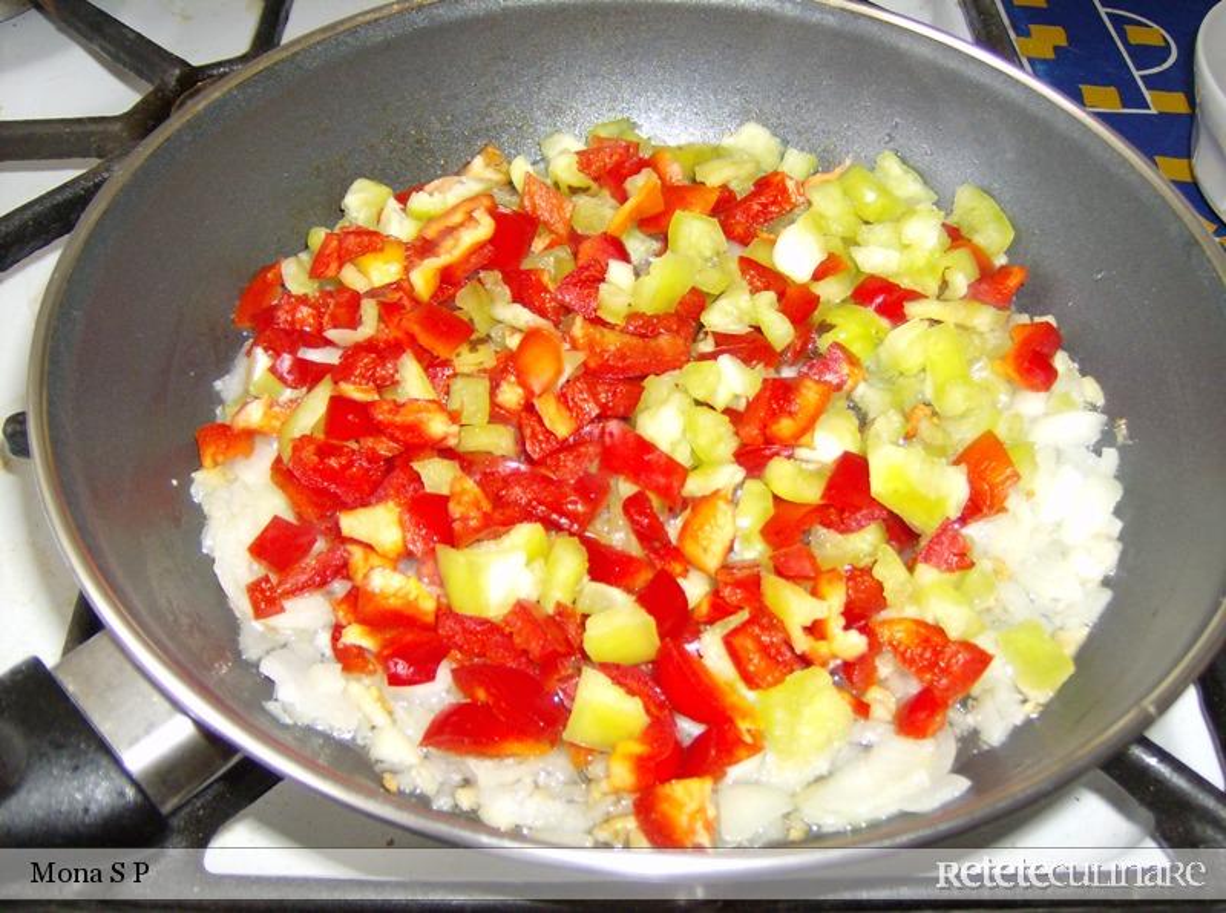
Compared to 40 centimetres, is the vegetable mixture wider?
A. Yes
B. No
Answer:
B.
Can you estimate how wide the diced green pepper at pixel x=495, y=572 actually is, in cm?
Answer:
1.5 centimetres.
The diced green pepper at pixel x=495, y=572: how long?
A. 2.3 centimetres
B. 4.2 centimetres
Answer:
A.
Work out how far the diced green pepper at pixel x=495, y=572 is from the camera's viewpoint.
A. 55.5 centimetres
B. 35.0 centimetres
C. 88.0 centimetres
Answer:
B.
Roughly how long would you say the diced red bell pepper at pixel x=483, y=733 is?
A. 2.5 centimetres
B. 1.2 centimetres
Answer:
A.
